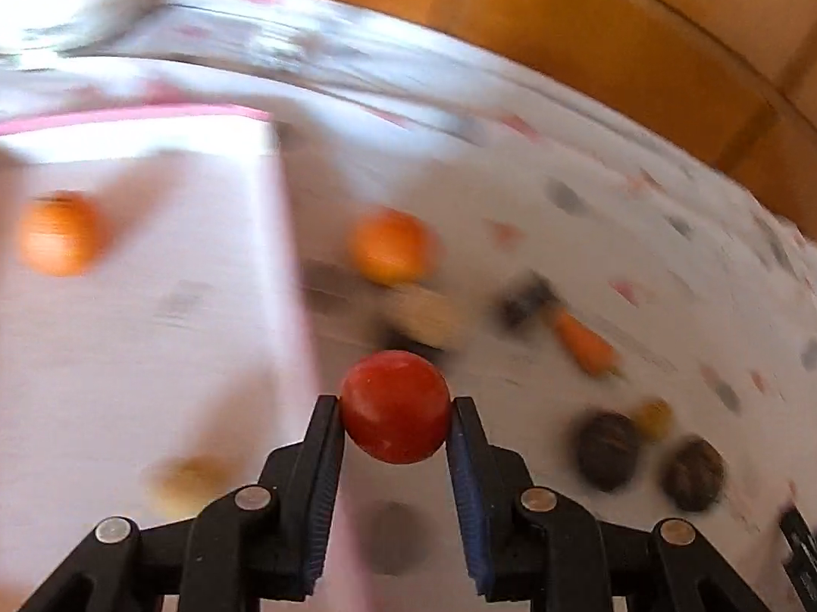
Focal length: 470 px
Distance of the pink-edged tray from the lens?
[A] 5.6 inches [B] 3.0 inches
A
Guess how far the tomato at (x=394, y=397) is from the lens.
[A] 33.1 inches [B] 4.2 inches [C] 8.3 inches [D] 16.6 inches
B
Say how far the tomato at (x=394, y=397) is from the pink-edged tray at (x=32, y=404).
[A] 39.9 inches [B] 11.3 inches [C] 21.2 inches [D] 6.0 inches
D
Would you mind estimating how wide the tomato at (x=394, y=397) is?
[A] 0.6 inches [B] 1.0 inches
B
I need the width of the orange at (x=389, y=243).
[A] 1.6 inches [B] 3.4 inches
A
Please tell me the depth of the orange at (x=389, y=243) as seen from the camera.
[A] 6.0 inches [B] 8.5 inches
B
